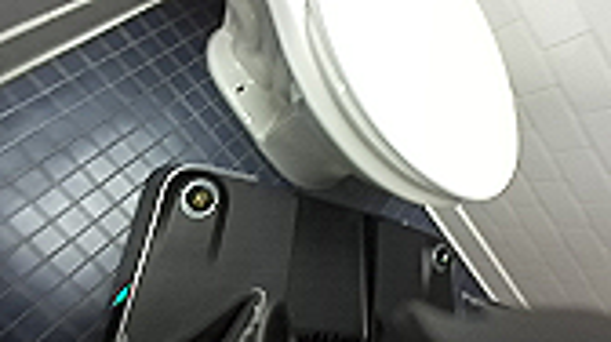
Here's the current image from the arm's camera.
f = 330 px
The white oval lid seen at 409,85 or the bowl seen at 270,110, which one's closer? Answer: white oval lid
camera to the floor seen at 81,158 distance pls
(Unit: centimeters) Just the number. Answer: 68.3
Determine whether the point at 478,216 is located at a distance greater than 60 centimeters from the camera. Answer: Yes
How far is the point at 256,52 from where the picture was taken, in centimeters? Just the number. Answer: 85.8
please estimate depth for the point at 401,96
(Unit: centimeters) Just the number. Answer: 48.5
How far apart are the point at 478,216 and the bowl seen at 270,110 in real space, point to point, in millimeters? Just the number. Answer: 815
